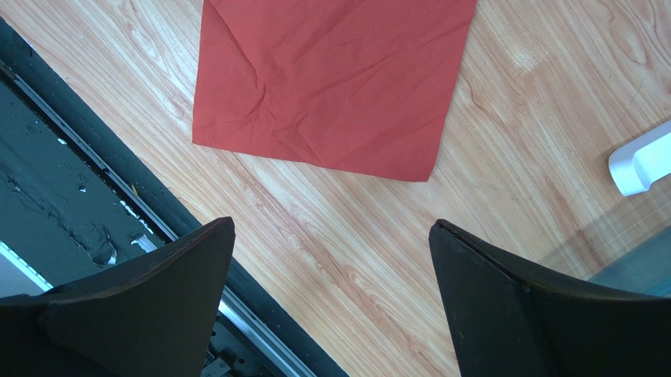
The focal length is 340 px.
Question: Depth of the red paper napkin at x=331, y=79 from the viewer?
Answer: 26.6 cm

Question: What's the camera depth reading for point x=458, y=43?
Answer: 25.6 cm

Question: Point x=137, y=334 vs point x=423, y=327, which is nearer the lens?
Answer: Point x=137, y=334

